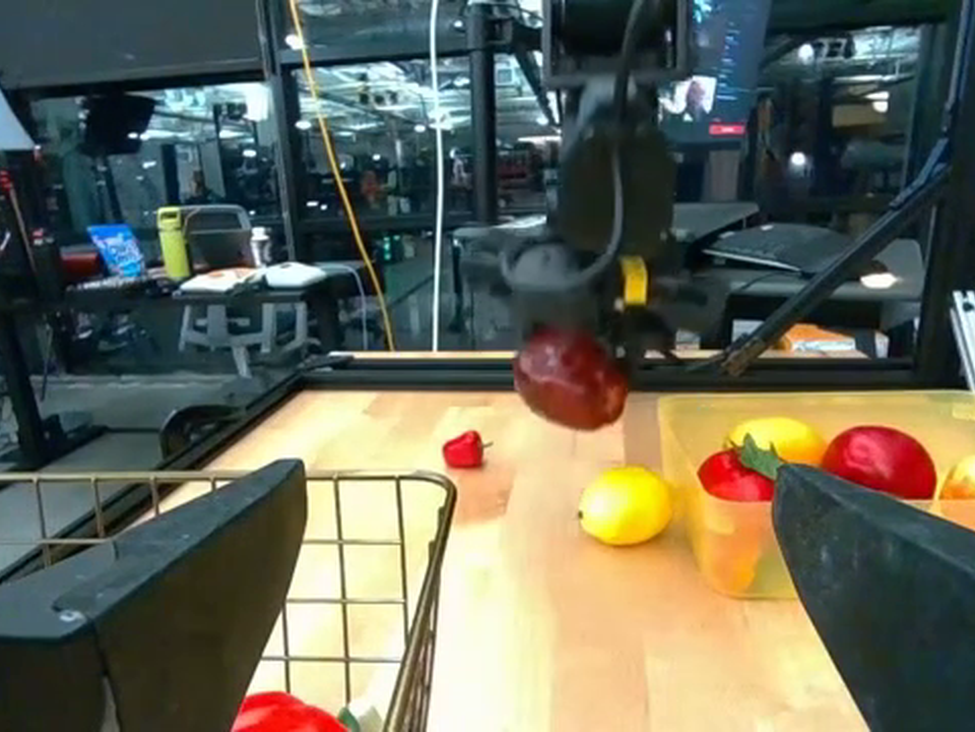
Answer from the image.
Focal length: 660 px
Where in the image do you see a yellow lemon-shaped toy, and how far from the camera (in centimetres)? (622, 505), 44.4 centimeters
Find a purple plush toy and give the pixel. Not found
